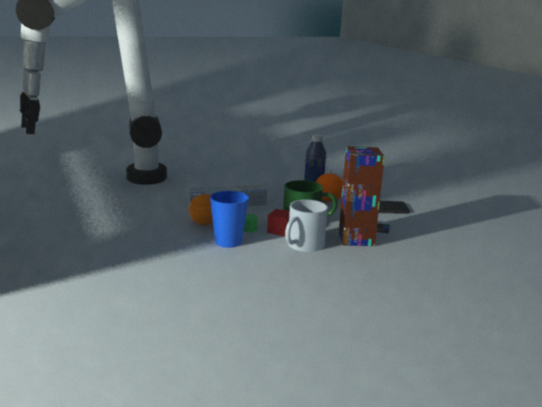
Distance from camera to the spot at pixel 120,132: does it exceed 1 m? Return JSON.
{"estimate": true}

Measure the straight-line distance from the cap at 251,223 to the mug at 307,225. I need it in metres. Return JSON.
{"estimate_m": 0.15}

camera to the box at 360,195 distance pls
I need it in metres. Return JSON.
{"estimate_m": 1.25}

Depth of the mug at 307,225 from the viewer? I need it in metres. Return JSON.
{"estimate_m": 1.23}

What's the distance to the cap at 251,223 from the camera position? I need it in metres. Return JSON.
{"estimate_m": 1.33}

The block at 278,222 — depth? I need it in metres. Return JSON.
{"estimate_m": 1.32}

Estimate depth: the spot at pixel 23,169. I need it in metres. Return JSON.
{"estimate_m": 1.69}

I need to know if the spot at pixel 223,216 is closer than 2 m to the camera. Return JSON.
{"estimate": true}

